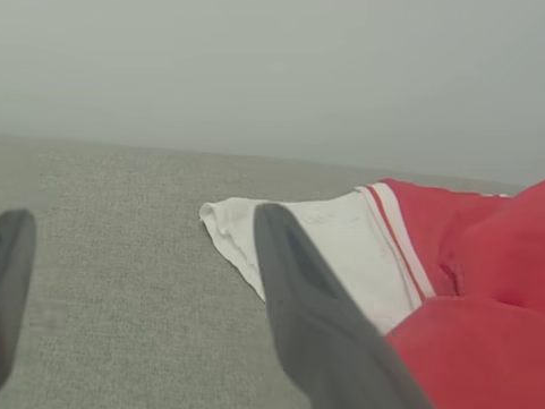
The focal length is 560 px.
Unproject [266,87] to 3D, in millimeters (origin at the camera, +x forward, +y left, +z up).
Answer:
(600, 8, 126)

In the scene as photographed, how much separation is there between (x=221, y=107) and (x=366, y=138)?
0.17 metres

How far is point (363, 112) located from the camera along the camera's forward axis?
0.63m

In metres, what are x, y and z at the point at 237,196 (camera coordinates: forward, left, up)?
(0.388, 0.026, 0.006)

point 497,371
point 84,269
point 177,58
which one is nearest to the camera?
point 497,371

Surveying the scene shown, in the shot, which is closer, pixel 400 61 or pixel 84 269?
pixel 84 269

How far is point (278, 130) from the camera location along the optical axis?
0.63 metres

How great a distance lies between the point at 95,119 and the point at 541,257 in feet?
1.53

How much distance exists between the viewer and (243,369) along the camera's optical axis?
25.6 centimetres

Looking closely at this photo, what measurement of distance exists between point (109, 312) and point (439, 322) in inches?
5.87

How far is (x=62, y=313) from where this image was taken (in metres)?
0.26

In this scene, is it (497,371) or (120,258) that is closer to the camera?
(497,371)

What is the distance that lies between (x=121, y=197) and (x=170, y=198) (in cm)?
3.3

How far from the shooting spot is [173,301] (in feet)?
0.93

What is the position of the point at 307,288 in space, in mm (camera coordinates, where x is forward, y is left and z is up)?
(86, -5, -13)

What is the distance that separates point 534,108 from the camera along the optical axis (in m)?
0.66

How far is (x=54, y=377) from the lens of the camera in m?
0.23

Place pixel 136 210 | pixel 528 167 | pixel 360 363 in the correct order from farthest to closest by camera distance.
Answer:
pixel 528 167, pixel 136 210, pixel 360 363

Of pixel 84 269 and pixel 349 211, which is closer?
pixel 84 269

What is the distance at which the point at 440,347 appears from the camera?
0.23 meters

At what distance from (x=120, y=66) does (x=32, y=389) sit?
412mm

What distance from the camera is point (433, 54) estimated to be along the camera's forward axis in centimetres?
60.8

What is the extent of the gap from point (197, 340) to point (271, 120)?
1.286 ft
